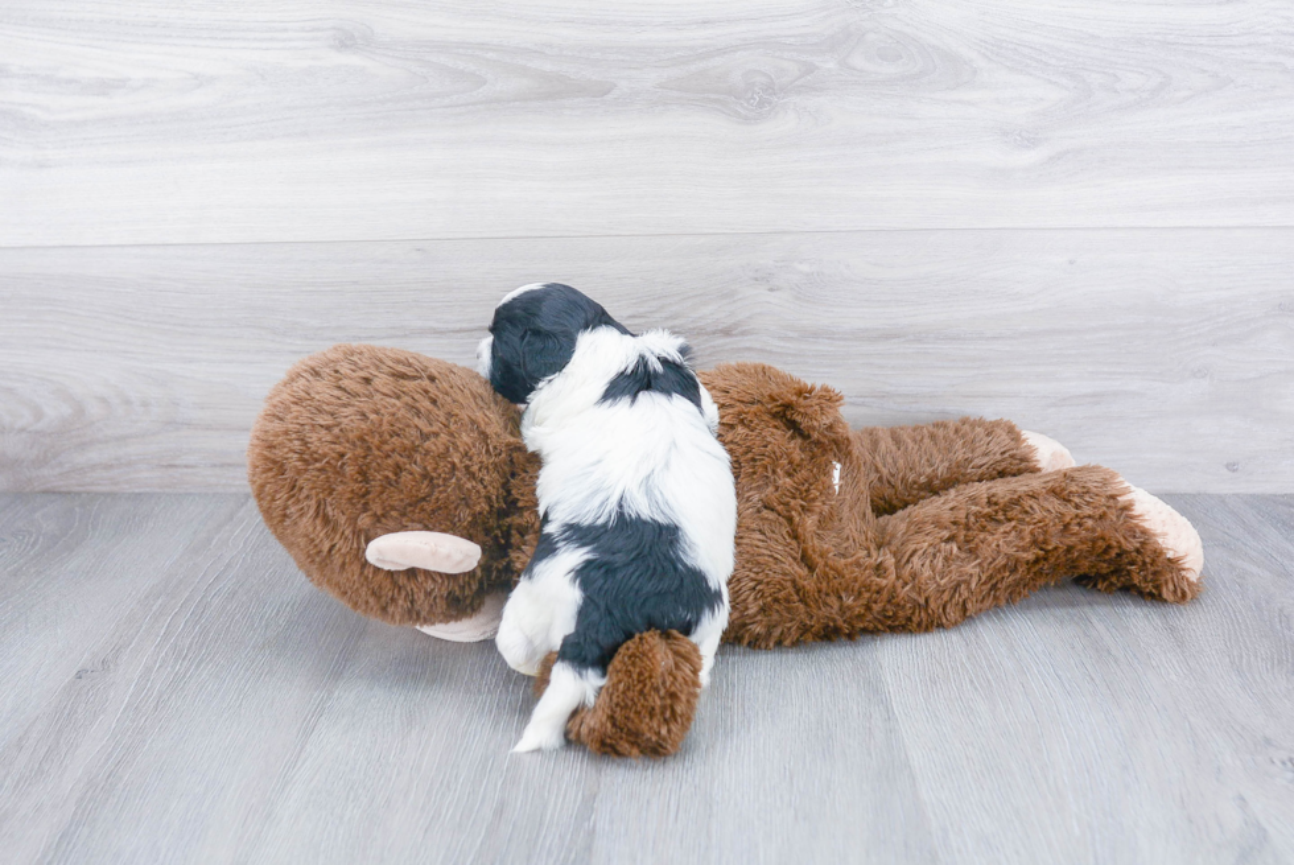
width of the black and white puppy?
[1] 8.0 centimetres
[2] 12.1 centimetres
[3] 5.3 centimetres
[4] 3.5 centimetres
2
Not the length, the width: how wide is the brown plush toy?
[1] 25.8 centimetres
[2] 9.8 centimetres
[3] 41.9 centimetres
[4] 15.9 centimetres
1
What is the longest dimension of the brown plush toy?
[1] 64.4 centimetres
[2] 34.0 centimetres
1
